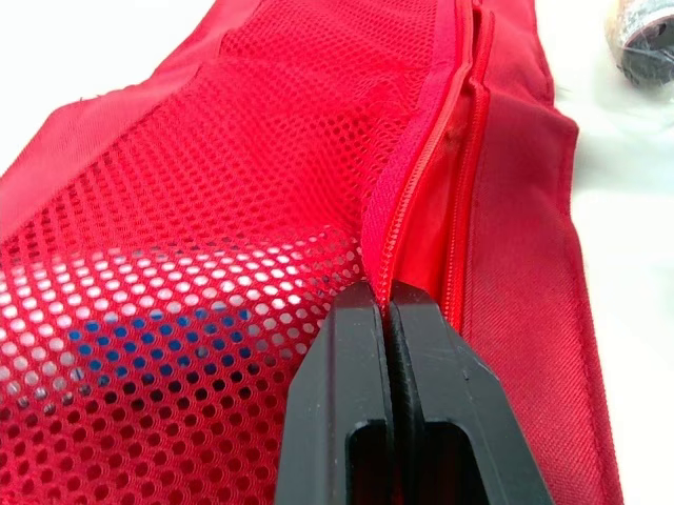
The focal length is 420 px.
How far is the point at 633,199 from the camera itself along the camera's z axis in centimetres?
14.2

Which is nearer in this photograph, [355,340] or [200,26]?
[355,340]

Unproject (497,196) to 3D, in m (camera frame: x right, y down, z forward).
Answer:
(0.049, -0.017, 0.127)

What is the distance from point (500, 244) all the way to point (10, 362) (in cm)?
12.3

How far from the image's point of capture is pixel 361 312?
0.076 metres

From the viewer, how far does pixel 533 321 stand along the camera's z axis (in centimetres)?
10.7

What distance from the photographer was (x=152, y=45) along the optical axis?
0.713 ft

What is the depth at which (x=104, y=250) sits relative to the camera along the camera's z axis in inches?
4.13

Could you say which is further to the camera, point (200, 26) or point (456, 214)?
point (200, 26)

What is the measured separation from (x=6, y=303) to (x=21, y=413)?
0.027 metres

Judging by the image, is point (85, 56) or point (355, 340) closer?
point (355, 340)

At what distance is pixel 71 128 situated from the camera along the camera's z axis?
0.473ft

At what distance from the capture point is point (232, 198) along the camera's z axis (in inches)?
4.64

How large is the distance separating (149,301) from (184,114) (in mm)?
70

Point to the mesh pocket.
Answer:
[211,210]

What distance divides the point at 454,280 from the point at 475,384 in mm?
49

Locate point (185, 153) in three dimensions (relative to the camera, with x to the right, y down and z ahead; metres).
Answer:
(-0.047, -0.030, 0.126)

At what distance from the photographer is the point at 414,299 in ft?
0.261
